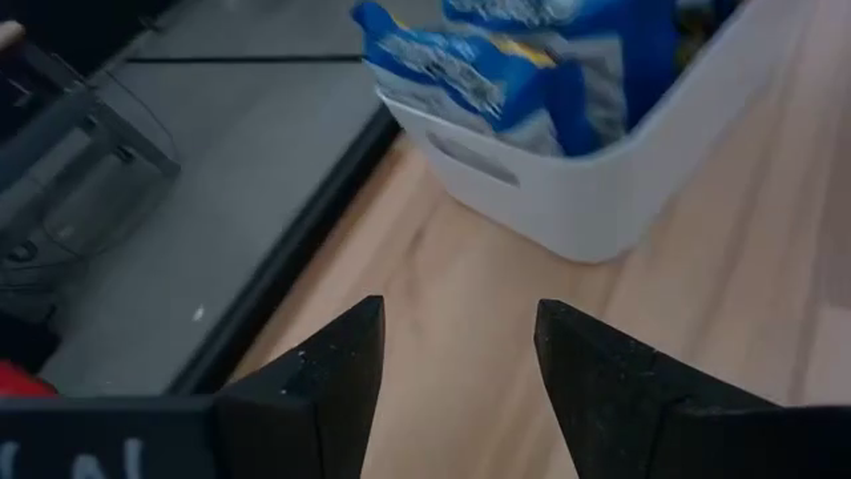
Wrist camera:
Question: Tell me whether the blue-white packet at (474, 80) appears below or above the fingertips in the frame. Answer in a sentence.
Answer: The blue-white packet at (474, 80) appears above the fingertips in the frame.

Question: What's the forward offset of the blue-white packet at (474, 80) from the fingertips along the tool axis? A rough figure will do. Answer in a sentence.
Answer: Along the tool axis, the blue-white packet at (474, 80) sits beyond the tool tip by 4 in.

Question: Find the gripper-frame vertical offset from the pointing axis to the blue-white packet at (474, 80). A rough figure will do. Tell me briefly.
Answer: Go 2 in up.

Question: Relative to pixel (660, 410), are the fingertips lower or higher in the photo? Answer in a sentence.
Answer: In the photo, the fingertips appear higher than pixel (660, 410).

